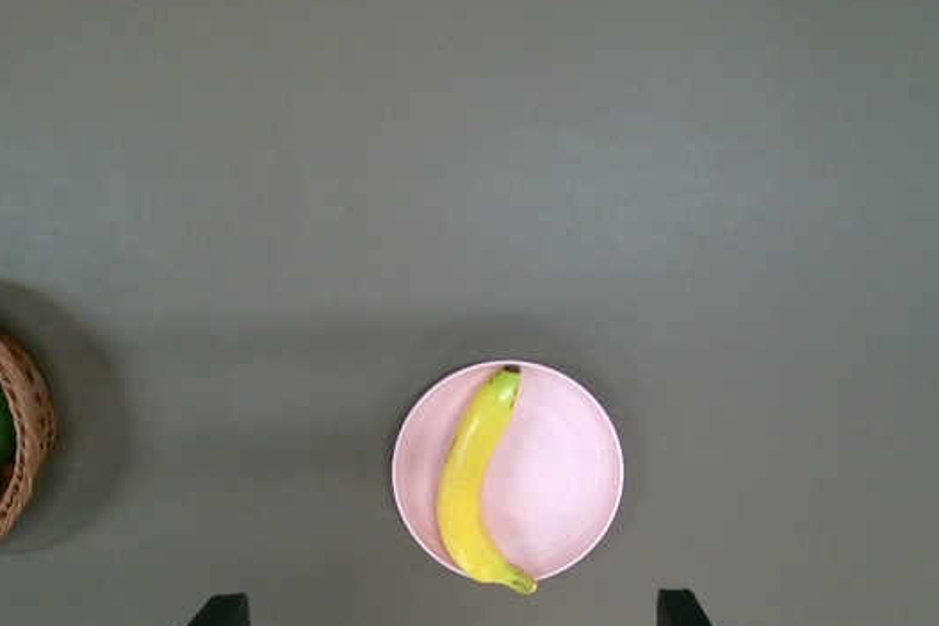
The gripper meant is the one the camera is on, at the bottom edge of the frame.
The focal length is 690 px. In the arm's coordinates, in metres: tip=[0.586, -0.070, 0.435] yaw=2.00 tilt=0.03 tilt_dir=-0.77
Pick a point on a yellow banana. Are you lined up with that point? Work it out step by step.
Yellow banana: pixel (469, 544)
Going straight down, the gripper lands at: (497, 357)
Offset right in the picture ≈ -0.025 m
Offset up in the picture ≈ -0.153 m
Picture right, in the arm's axes = (cos(yaw), sin(yaw)) = (cos(2.00), sin(2.00)) = (-0.416, 0.909)
Picture up, in the arm's axes = (-sin(yaw), cos(yaw)) = (-0.909, -0.416)
Move = offset right · picture right + offset up · picture up = -0.025 · (-0.416, 0.909) + (-0.153) · (-0.909, -0.416) = (0.149, 0.041) m
Target = tip + move = (0.586, -0.070) + (0.149, 0.041) = (0.735, -0.029) m
Distance to move = √(0.149² + 0.041²) = 0.155 m
Lined up (within 0.02 m)? 0.155 ≥ 0.02, so no
